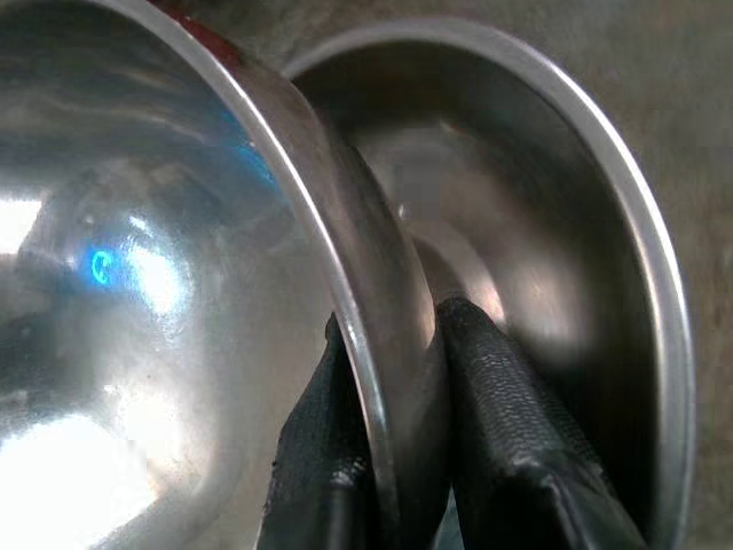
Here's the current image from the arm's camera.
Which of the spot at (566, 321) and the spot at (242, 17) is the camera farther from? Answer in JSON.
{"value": "spot at (242, 17)"}
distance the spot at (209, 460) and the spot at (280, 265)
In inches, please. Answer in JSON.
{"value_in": 2.4}
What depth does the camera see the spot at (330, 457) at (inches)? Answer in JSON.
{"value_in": 2.3}
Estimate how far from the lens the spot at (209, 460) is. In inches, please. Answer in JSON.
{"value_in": 5.2}
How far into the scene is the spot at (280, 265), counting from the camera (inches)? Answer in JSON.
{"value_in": 4.6}
